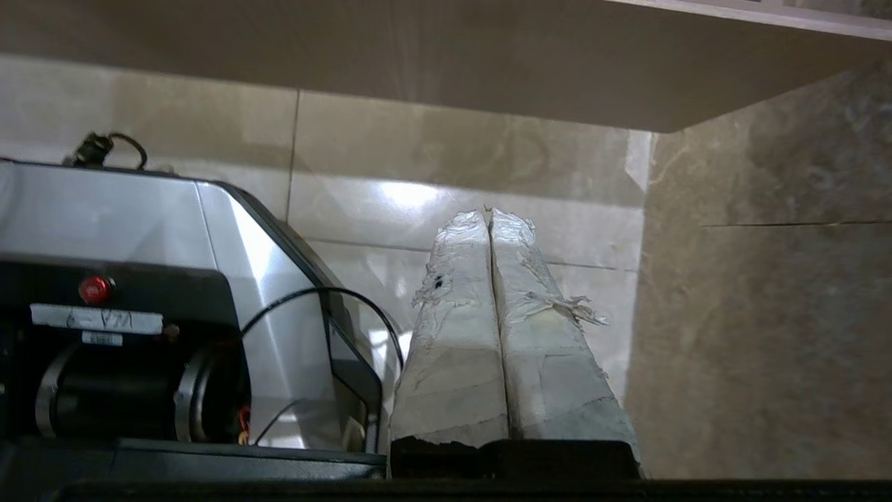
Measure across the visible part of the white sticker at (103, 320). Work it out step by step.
Physical size ≈ 12.5 cm
Opposite edges: (31, 314), (162, 325)
Size in pixels = √((162 - 31)² + (325 - 314)²) = 131 px
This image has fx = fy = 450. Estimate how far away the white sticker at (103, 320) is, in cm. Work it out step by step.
Distance from the camera = focal length × physical size / size in pixels = 450 × 12.5 / 131 = 42.9 cm
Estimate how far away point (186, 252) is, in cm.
41.1
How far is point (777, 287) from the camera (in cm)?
41.8
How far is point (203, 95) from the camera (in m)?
0.60
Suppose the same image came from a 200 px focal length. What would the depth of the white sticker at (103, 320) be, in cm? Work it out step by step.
Distance from the camera = focal length × physical size / size in pixels = 200 × 12.5 / 131 = 19.1 cm
